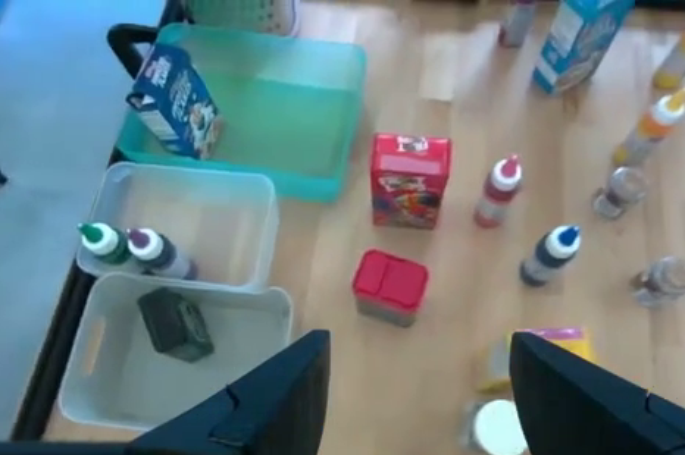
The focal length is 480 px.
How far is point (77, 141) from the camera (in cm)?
159.7
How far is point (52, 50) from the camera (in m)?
1.740
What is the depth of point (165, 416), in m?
0.482
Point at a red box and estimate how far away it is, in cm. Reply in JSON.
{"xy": [410, 159], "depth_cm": 44.0}
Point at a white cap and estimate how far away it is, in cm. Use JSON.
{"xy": [496, 424], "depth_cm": 37.8}
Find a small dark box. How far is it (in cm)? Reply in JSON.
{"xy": [172, 317], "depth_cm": 43.7}
